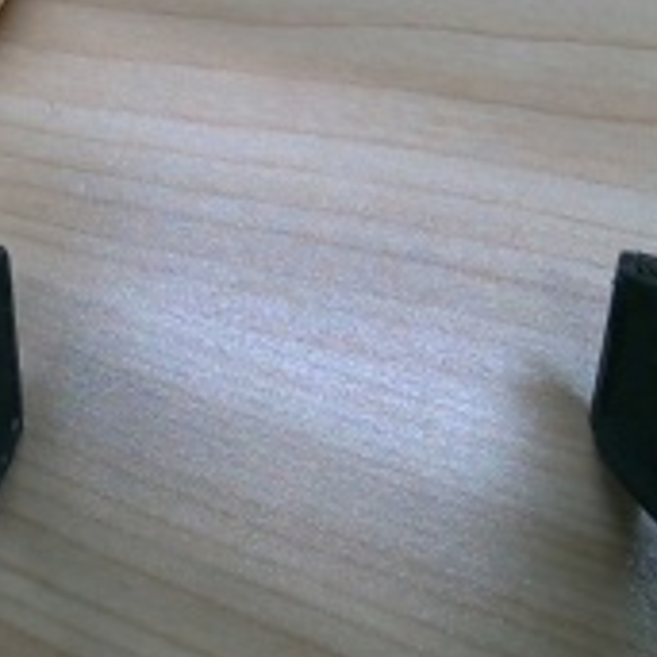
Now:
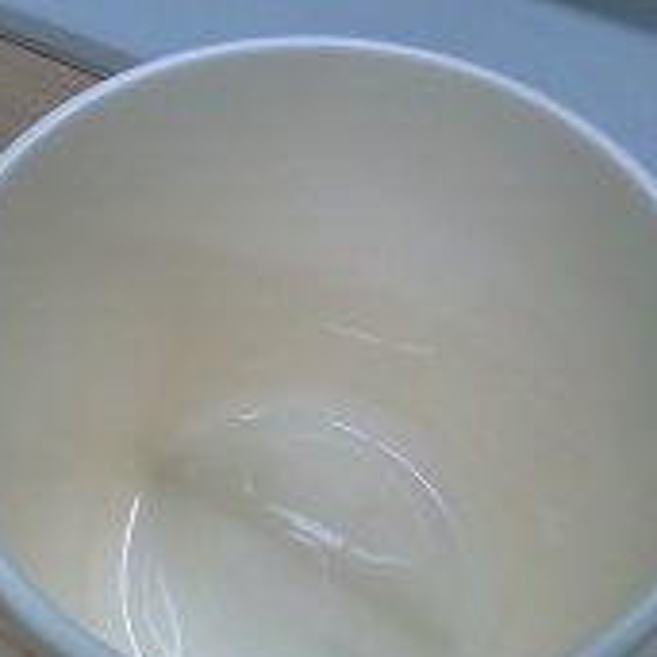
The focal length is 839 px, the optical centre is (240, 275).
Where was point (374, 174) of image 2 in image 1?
out of view
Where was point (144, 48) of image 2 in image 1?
out of view
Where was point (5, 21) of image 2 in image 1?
out of view
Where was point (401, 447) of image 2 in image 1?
out of view
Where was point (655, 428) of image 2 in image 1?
out of view
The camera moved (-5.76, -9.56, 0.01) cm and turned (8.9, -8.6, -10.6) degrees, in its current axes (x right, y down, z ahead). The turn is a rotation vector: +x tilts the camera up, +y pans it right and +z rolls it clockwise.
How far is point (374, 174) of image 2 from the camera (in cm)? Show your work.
Same point in image 1: out of view, so can't triangulate
Depth by eye ≈ 11.2 cm
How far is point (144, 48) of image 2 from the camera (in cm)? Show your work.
Same point in image 1: out of view, so can't triangulate
Depth by eye ≈ 22.5 cm
